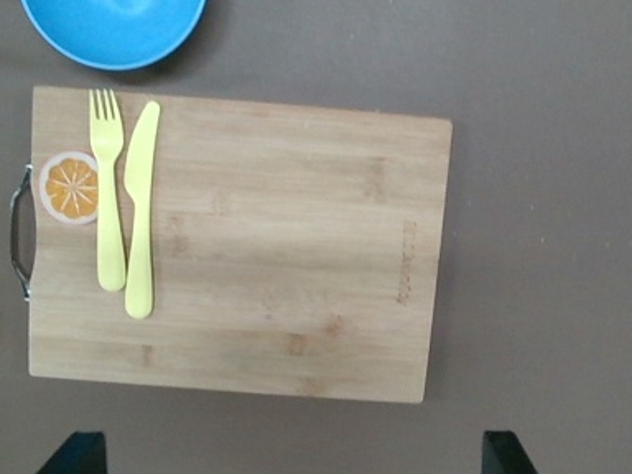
Planning a pinch grasp: is the orange located at (x=69, y=173) narrower than the 1 in finger gap? (yes/no)
Answer: no
